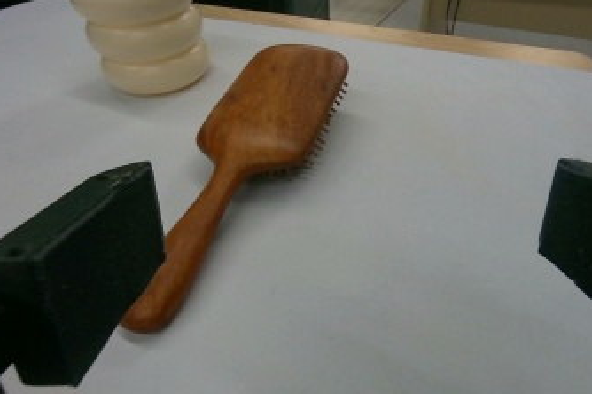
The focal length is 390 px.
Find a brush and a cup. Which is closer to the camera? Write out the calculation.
Brush: at (257, 137), depth: about 24.6 cm
Cup: at (132, 0), depth: about 30.6 cm
Comparison: 24.6 < 30.6
Closer to the camera: brush
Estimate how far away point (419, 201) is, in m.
0.250
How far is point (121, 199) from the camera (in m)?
0.073
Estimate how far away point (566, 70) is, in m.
0.380
